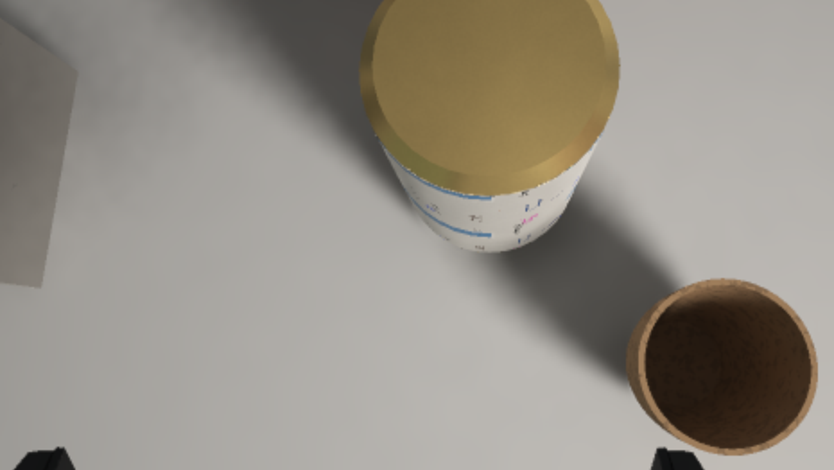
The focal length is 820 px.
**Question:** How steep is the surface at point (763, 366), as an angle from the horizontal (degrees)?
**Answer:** 82

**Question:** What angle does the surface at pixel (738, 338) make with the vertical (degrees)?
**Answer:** 12

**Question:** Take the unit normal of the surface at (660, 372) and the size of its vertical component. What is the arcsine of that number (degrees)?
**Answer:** 90

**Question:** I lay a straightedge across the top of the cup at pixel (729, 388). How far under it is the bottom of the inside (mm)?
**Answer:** 64

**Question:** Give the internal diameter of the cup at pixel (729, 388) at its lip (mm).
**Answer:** 48

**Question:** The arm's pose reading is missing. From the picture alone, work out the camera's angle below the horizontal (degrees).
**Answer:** 80

